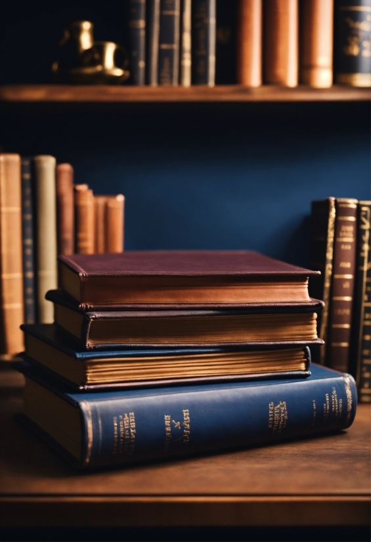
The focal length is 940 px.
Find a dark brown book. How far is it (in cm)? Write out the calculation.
Location: (184, 325)
Edges: (54, 321), (314, 327)
Apparent size = √((314 - 54)² + (327 - 321)²) = 260 px
Actual size ≈ 22.6 cm
Depth = focal length × actual size / apparent size = 940 × 22.6 / 260 = 81.7 cm
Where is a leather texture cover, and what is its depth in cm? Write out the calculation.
Location: (203, 415)
Edges: (54, 441), (356, 405)
Apparent size = √((356 - 54)² + (441 - 405)²) = 304 px
Actual size ≈ 25.6 cm
Depth = focal length × actual size / apparent size = 940 × 25.6 / 304 = 79.2 cm
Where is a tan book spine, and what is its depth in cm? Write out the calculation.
Location: (46, 233)
Edges: (44, 155), (46, 323)
Apparent size = √((46 - 44)² + (323 - 155)²) = 168 px
Actual size ≈ 17.9 cm
Depth = focal length × actual size / apparent size = 940 × 17.9 / 168 = 100.2 cm
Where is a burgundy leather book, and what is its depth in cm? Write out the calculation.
Location: (181, 278)
Edges: (61, 278), (317, 274)
Apparent size = √((317 - 61)² + (278 - 274)²) = 256 px
Actual size ≈ 22.3 cm
Depth = focal length × actual size / apparent size = 940 × 22.3 / 256 = 81.9 cm
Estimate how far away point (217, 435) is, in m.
0.788
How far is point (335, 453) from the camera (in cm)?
80.5
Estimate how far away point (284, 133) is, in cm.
109.8
